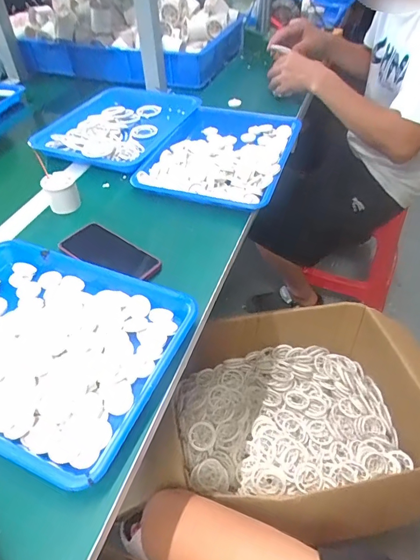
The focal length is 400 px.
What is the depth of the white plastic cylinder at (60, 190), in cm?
69.6
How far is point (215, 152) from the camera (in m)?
0.799
